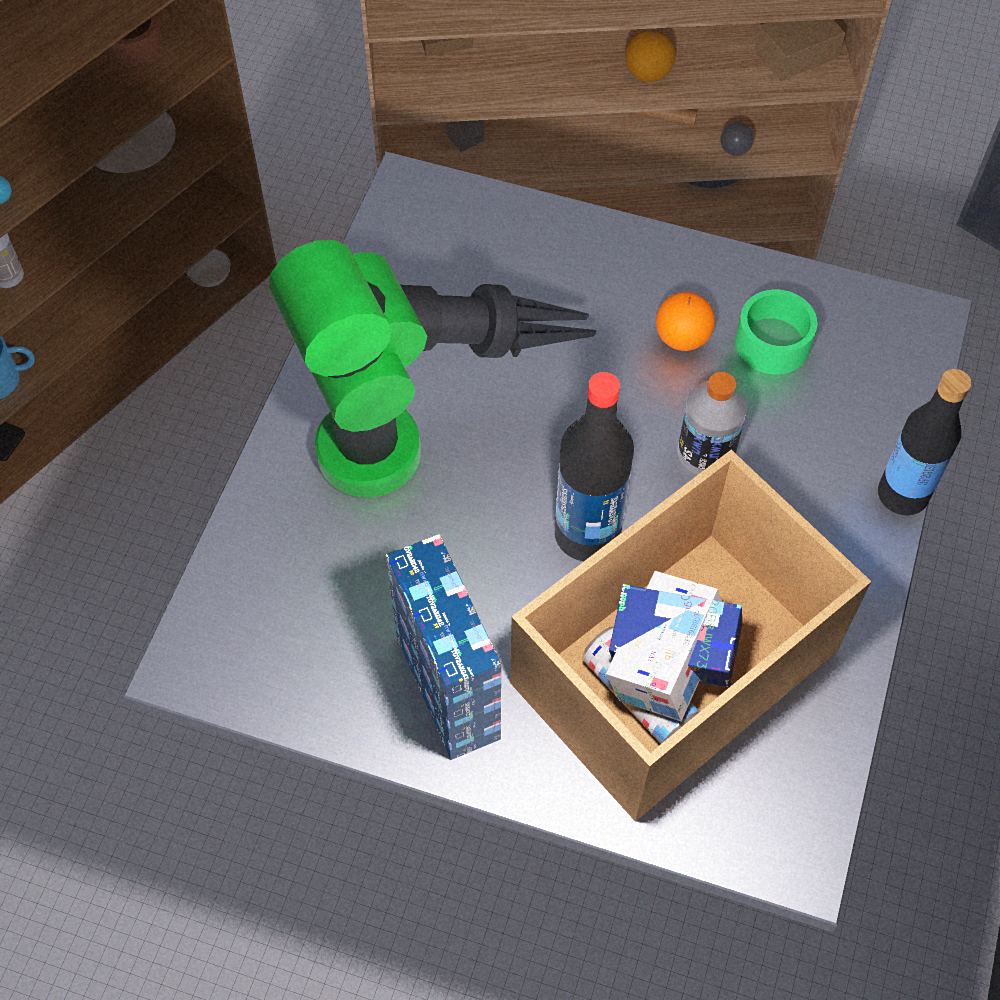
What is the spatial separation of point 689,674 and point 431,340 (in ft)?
1.471

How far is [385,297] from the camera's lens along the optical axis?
1.580 m

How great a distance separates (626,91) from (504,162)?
260 mm

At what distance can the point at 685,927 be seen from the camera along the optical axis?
229.5 centimetres

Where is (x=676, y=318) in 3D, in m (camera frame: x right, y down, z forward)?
(0.210, -0.216, 1.806)

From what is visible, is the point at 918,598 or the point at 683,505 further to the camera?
the point at 918,598

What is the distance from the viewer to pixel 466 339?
166.5 centimetres

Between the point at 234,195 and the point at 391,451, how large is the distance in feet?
3.892

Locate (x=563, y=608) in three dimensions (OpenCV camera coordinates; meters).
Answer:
(0.065, 0.111, 1.554)

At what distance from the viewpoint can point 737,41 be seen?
8.130 feet

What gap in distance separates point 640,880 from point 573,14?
4.310 feet

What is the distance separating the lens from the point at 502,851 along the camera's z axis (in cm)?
235.1

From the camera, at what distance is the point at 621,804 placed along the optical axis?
1568mm

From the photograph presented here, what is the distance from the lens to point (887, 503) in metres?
1.742

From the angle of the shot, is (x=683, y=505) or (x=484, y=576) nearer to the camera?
(x=683, y=505)

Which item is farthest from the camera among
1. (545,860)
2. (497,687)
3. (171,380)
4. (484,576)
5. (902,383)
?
(171,380)

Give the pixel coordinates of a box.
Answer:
[663, 655]

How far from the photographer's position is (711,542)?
1.722 meters
